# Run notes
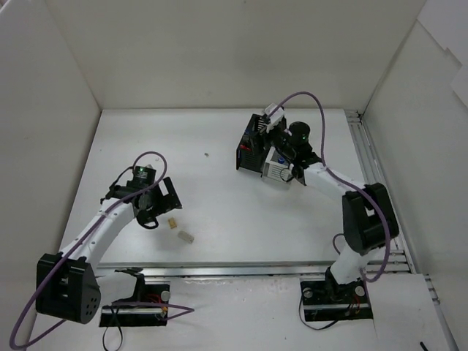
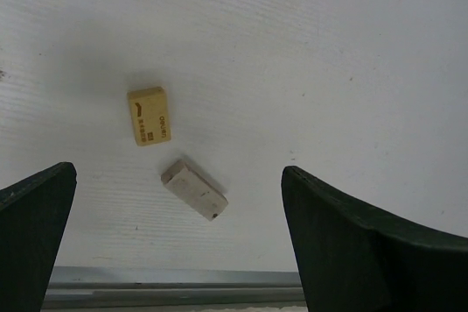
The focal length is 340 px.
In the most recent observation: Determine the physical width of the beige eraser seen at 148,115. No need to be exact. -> 2 cm
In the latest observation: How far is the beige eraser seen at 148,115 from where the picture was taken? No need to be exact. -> 20 cm
